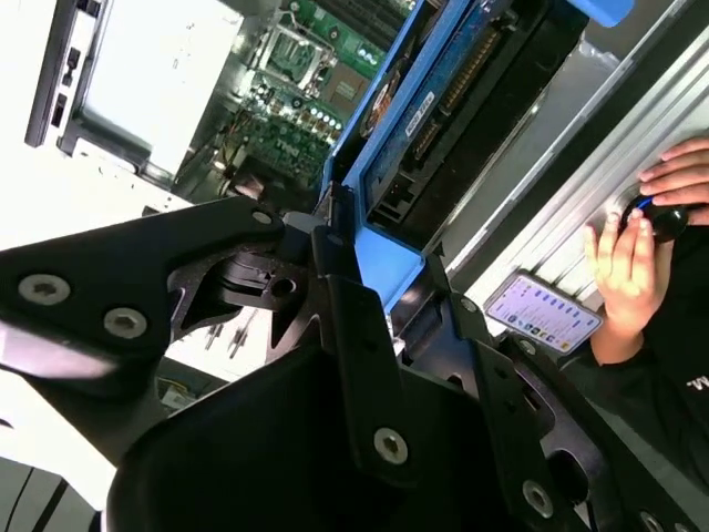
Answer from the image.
> point (74, 421) vs point (33, 152), which is further away
Point (33, 152).
> point (470, 88) vs point (343, 380), which is further away
Point (470, 88).
> point (447, 203) vs point (19, 403), which is further away
Point (447, 203).
> Find the distance between point (74, 421) and point (343, 380).
39 millimeters.
> Let me know the depth of point (332, 263).
109 millimeters.
